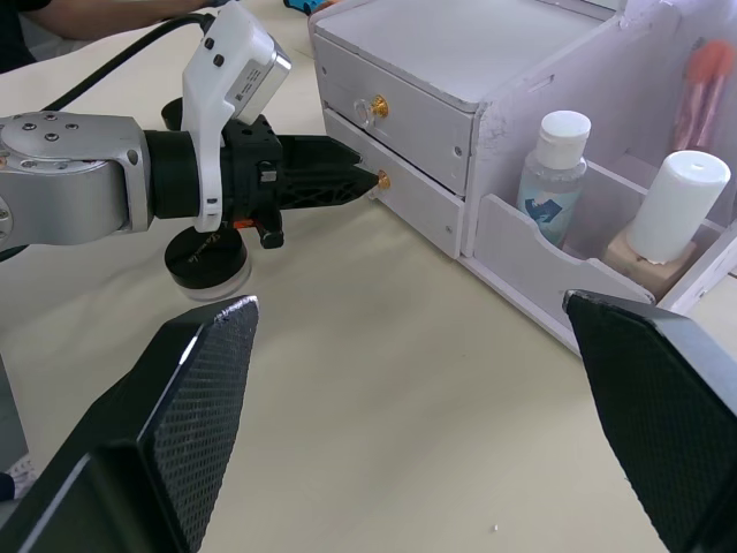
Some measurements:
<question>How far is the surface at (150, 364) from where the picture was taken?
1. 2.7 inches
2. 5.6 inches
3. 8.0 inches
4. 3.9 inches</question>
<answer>1</answer>
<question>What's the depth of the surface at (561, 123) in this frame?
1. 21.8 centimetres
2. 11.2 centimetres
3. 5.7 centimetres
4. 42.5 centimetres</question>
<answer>1</answer>
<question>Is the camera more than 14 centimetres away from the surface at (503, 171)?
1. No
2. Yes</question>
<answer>2</answer>
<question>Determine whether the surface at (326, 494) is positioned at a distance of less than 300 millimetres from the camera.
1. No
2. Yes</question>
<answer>2</answer>
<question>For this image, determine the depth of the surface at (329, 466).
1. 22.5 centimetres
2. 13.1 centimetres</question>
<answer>1</answer>
